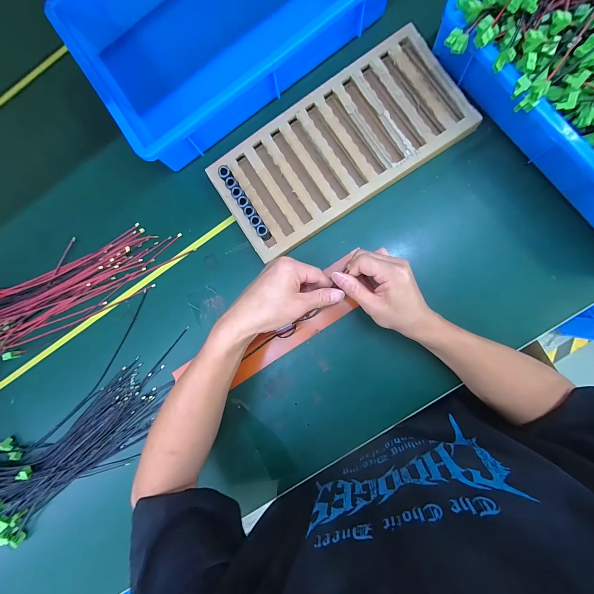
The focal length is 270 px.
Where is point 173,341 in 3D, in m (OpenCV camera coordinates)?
(-0.200, 0.071, 0.432)

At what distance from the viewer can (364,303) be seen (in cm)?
32.6

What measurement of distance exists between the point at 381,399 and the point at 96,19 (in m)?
0.725

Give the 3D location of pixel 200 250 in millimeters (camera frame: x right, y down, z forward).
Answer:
(-156, -76, 433)

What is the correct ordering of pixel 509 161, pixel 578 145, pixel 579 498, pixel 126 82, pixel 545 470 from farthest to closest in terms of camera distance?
pixel 126 82 > pixel 509 161 > pixel 578 145 > pixel 545 470 > pixel 579 498

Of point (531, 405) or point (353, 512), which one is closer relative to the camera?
point (353, 512)

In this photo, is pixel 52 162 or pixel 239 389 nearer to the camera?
pixel 239 389

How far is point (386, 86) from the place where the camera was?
1.251 ft

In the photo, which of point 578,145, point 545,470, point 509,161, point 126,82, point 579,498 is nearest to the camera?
point 579,498

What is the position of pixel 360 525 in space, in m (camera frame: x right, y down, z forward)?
(0.058, 0.207, 0.244)

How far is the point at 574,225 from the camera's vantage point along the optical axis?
0.362 m

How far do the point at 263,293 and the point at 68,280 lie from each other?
0.373 meters

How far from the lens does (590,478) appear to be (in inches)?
8.48

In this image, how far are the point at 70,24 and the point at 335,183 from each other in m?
0.458

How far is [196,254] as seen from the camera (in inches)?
17.07

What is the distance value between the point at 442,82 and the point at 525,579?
52.4 cm

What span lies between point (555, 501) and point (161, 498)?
1.176ft

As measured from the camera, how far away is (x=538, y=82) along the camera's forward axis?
0.297 meters

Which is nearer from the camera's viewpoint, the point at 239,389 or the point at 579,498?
the point at 579,498

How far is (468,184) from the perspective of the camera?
15.21 inches

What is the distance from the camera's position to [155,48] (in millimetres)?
455

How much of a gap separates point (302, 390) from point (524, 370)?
0.278 meters

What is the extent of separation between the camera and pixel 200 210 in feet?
1.441
